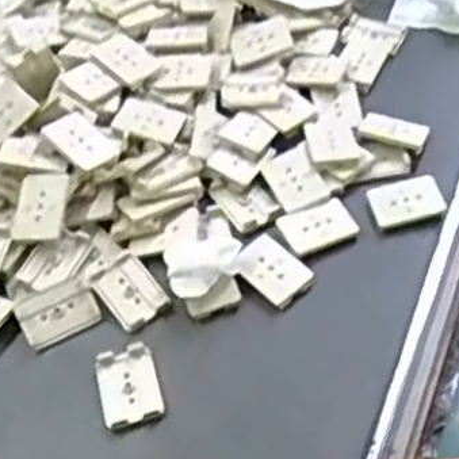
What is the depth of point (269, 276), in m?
0.45
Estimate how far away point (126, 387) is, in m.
0.42
